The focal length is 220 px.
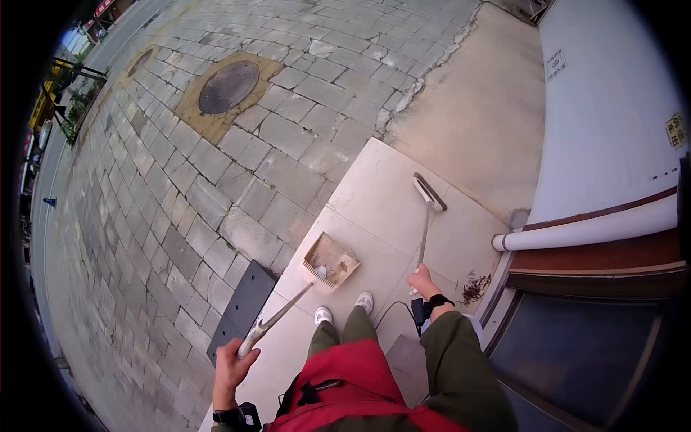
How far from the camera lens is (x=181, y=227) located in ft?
4.261

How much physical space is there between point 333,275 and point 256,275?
0.504 m

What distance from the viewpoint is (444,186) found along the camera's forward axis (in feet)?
4.366

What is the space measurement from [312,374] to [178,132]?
2109mm

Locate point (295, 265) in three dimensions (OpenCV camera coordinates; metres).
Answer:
(-0.333, 0.306, 1.147)

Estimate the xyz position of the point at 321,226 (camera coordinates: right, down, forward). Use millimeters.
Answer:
(-203, 102, 1252)

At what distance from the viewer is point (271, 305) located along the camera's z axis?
1.120 meters

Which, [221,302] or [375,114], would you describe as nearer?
[221,302]

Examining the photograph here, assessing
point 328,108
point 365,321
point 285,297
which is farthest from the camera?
point 328,108

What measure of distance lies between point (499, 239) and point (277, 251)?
142.7 centimetres

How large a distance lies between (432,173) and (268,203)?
42.16 inches

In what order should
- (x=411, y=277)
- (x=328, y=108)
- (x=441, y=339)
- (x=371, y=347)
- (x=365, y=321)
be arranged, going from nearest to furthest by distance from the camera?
1. (x=441, y=339)
2. (x=411, y=277)
3. (x=371, y=347)
4. (x=365, y=321)
5. (x=328, y=108)

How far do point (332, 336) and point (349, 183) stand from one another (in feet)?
2.838

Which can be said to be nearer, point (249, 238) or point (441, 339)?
point (441, 339)

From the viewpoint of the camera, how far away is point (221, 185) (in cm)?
139.6

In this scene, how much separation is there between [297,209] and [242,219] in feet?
1.311

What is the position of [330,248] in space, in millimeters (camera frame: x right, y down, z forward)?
(-145, 216, 1184)

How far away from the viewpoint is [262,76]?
5.203 ft

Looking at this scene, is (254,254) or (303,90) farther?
(303,90)

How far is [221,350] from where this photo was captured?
30.8cm

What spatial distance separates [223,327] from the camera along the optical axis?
1110 mm

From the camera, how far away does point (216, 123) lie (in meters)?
1.490

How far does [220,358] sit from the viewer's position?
29.8 cm
